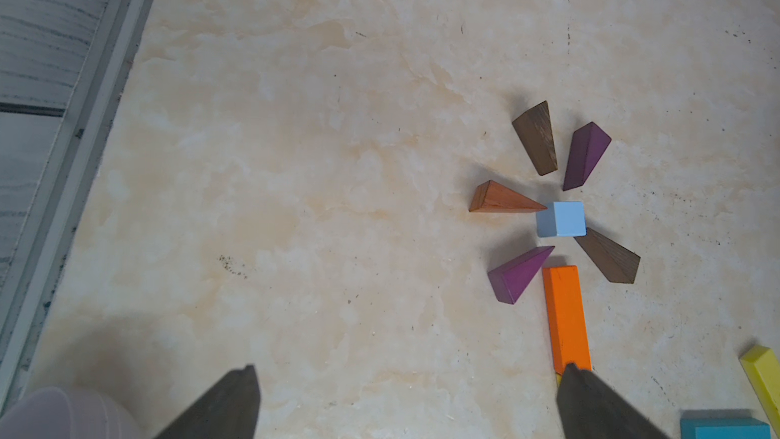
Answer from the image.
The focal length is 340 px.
Prompt: Would a 9 cm advance of the TCP along its approach vector fall short of the light-blue cube near 560,222? Write 1 for yes and 0 for no.
Response: 1

Prompt: how far in front of the tool tip is the orange bar near 564,295, along the approach
(Unit: cm) Tell me briefly.
Response: Approx. 17.2 cm.

Prompt: Where is the light-blue cube near 560,222 left-right relative to the gripper fingers, and how far? (Unit: cm) Tell me briefly.
Response: Around 14.4 cm to the right.

